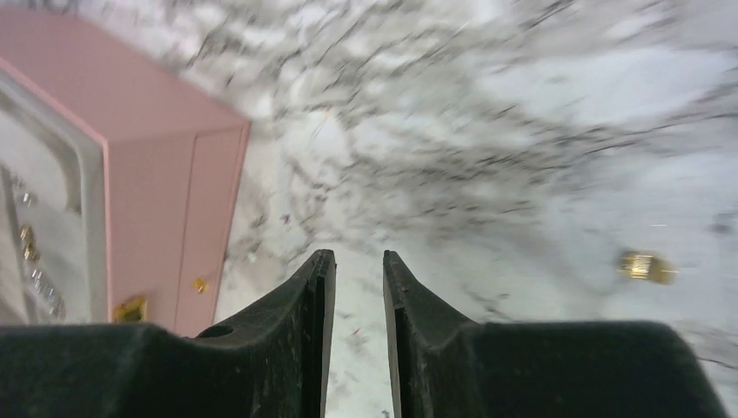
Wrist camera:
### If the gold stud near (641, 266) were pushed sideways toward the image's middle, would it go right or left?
left

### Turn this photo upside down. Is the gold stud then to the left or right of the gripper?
left

